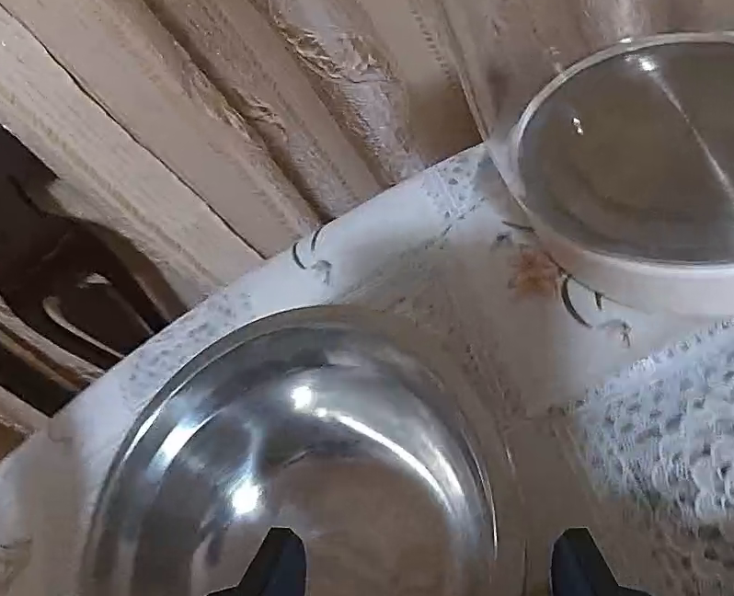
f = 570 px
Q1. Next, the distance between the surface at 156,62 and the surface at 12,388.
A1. 51.9 cm

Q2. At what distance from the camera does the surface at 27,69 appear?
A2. 33.8 cm

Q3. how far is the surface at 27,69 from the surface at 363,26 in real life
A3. 26.8 cm

